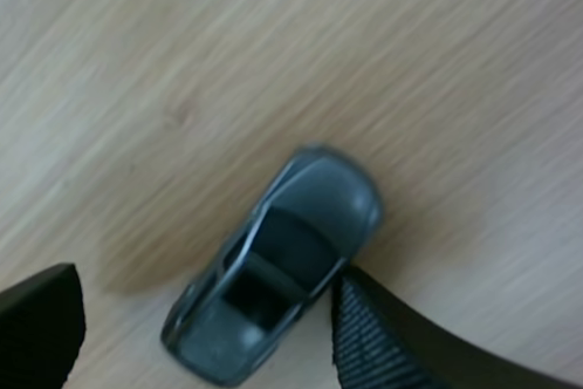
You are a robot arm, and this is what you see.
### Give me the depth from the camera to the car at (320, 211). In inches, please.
4.2 in

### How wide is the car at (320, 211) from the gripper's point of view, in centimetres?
2.6 cm

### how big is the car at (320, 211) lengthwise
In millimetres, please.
66 mm

